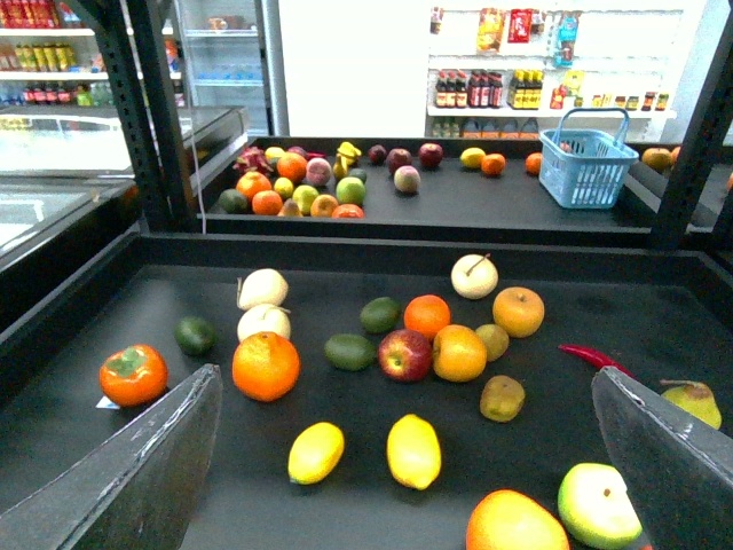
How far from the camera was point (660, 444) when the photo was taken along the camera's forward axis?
0.080 metres

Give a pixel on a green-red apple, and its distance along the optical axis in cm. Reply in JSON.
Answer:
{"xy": [599, 504], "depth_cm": 46.9}

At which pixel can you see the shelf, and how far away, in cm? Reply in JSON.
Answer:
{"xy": [641, 308], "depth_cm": 86.1}

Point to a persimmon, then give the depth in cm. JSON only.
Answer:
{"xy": [133, 375], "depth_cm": 62.8}

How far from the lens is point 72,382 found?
2.299 ft

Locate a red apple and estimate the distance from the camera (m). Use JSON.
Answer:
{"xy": [403, 353], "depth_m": 0.669}

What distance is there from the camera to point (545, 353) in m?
0.752

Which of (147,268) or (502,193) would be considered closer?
(147,268)

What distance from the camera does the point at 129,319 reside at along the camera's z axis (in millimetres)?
842

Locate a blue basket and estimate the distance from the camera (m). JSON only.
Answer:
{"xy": [589, 167], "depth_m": 1.235}

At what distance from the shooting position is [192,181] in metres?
1.305

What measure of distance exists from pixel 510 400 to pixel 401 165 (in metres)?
1.056

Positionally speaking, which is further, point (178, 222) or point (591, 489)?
point (178, 222)

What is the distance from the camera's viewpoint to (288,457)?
58.4 cm

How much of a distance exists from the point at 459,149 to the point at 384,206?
604 mm

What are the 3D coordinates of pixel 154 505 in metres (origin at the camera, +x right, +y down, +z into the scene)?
(-0.035, 0.037, 0.075)

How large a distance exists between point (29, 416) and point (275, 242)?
1.674 feet

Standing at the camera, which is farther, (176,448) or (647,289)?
(647,289)

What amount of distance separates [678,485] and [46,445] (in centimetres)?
73.7

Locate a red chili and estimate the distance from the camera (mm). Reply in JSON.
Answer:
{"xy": [592, 356], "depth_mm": 726}

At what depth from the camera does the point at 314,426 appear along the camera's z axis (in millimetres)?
575

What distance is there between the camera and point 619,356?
744 mm

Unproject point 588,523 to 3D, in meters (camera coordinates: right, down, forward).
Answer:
(0.229, 0.251, 0.467)
